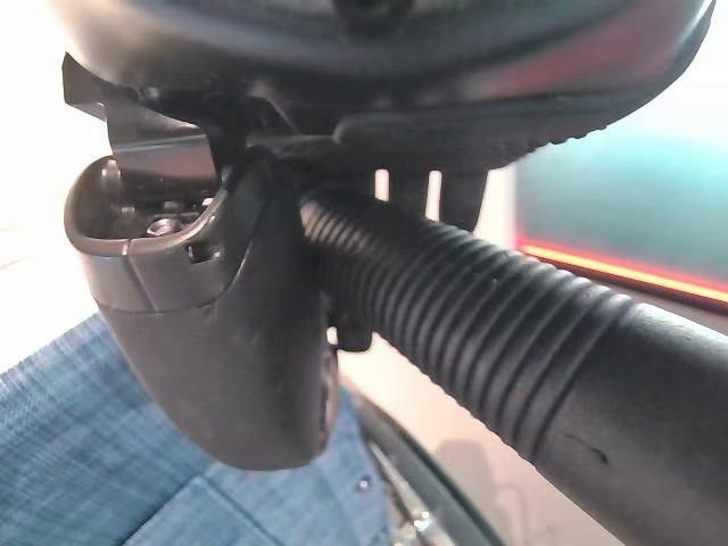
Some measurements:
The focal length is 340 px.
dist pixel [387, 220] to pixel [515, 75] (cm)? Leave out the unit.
3.7
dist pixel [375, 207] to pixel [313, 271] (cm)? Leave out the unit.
2.1
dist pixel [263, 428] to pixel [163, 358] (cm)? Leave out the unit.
3.1
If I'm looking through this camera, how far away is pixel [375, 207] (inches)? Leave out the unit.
3.1
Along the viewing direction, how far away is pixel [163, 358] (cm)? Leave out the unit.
6.8
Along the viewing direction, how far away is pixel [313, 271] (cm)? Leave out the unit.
8.0
